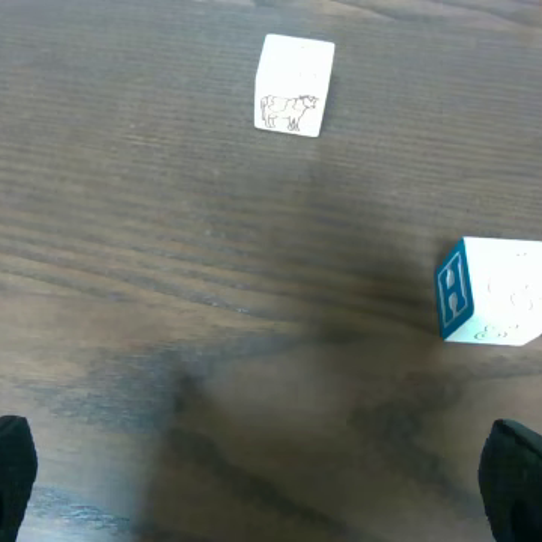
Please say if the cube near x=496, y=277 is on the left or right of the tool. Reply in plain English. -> Looks like right.
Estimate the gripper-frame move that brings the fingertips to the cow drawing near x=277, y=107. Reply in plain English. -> 0.011 metres to the right, 0.043 metres up and 0.153 metres forward, gripper frame.
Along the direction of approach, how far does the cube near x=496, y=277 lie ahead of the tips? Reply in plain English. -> 0.077 metres more.
